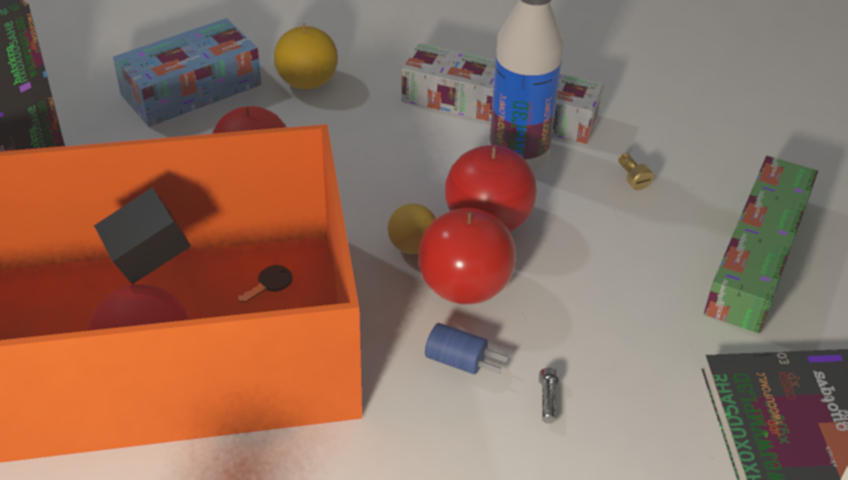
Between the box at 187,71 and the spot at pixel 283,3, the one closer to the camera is the box at 187,71.
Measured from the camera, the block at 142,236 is 80 centimeters away.
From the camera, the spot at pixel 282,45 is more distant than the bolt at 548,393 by 26 centimeters.
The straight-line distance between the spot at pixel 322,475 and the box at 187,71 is 45 centimeters.
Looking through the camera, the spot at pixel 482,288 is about 87 centimeters away.
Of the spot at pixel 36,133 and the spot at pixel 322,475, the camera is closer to the spot at pixel 322,475.
